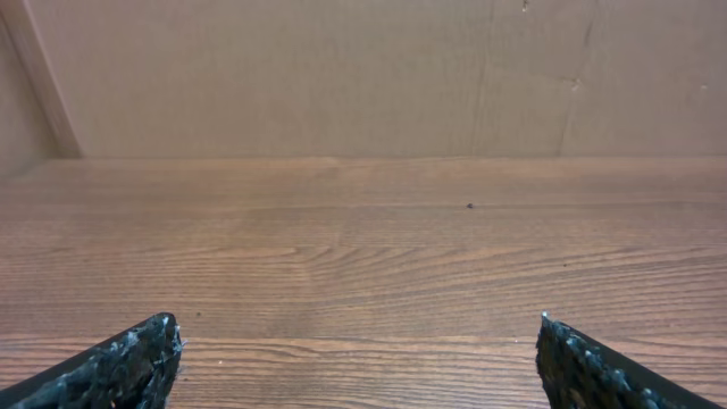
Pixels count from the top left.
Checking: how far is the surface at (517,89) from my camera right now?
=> 0.570 m.
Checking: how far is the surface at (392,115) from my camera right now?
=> 0.595 m.
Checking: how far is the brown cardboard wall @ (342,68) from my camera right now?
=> 0.562 m.
